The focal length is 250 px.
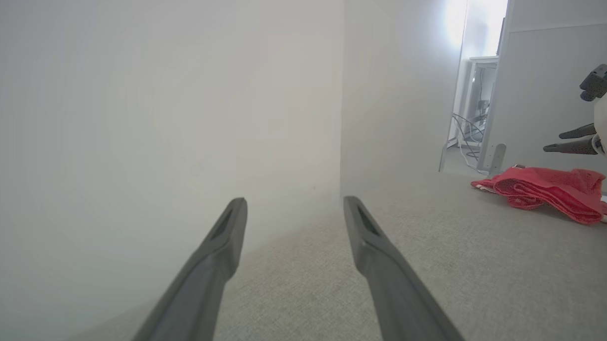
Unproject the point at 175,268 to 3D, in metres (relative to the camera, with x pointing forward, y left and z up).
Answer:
(0.403, 0.214, -0.164)

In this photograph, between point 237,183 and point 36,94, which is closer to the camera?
point 36,94

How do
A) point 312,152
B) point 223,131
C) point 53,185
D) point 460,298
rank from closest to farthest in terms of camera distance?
point 460,298, point 53,185, point 223,131, point 312,152

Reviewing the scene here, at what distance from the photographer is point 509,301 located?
202 millimetres

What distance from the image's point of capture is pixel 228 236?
8.0 centimetres

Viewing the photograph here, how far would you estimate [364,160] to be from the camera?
0.70m

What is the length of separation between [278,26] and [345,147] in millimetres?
323

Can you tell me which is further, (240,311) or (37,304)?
(37,304)

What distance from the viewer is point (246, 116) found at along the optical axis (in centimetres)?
42.7

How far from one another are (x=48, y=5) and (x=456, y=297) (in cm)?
49.6

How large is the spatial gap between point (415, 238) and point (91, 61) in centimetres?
44.0

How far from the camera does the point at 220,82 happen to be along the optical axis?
0.38 metres

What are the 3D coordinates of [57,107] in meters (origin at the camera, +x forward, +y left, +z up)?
(0.263, 0.285, 0.073)

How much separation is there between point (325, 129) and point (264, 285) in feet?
1.29

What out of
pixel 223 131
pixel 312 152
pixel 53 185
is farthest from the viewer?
pixel 312 152

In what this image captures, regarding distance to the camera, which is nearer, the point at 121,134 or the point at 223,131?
the point at 121,134

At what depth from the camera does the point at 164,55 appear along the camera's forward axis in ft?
1.05

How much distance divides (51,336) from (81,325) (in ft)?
0.12

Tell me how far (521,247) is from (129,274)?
515 millimetres

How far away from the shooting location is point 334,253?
281 millimetres

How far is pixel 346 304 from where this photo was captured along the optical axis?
0.21m

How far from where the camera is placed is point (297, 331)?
190 millimetres

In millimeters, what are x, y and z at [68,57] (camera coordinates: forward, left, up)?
(257, 268, 129)
